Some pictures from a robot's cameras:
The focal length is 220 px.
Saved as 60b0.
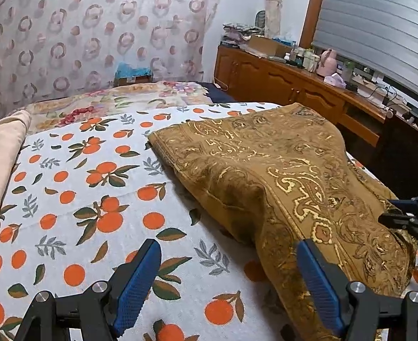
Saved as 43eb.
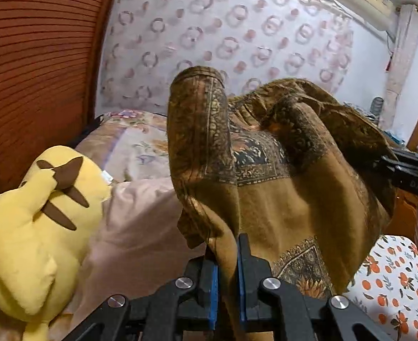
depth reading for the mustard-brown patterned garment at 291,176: 0.151 m.
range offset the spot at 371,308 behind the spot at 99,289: 0.028 m.
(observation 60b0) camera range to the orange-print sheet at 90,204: 0.194 m.
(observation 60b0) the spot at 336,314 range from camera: 0.054 m.
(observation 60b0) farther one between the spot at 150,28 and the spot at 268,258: The spot at 150,28.
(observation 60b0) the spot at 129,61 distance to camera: 1.689 m.
